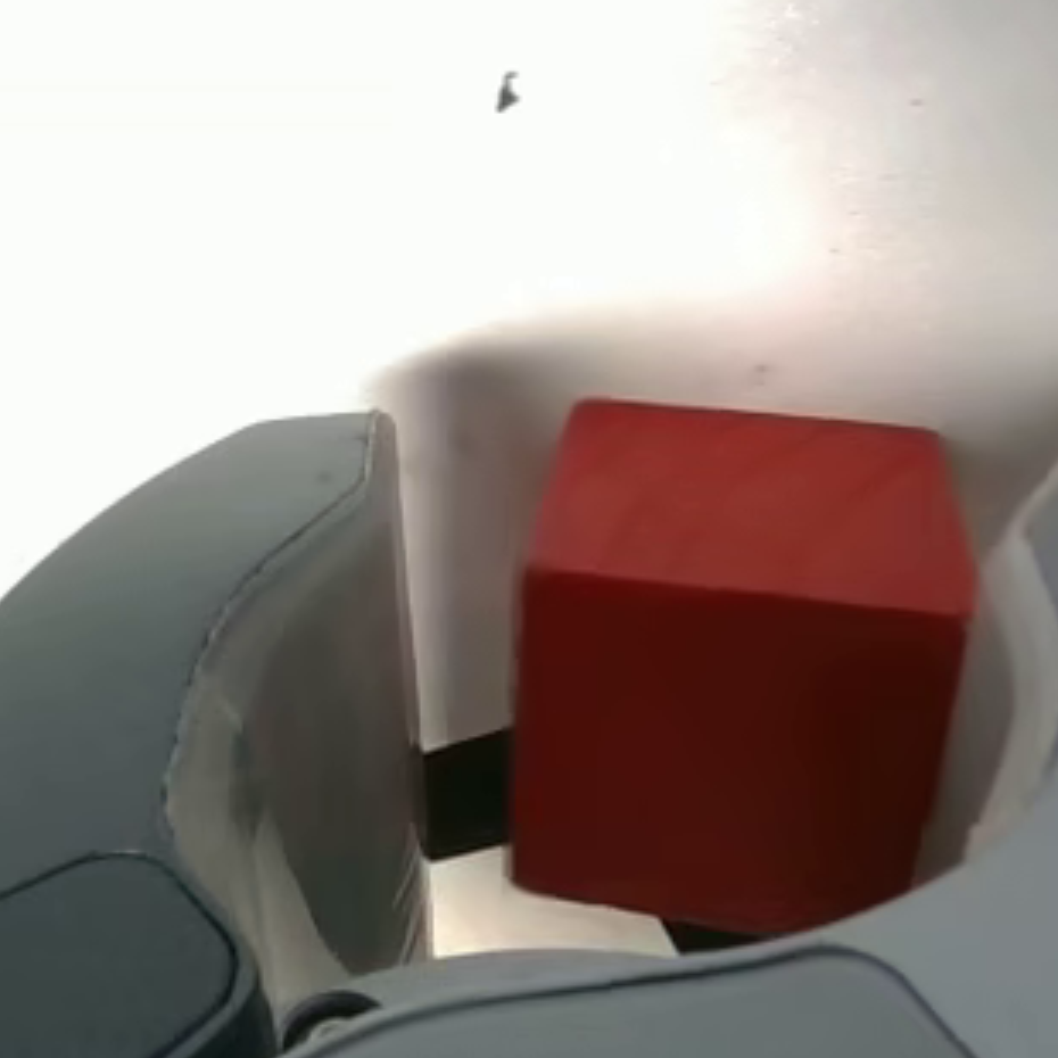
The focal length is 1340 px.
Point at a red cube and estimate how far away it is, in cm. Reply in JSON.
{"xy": [745, 581], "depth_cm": 11.7}
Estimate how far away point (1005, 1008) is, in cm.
5.8
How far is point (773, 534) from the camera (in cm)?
12.5
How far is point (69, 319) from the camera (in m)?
0.168
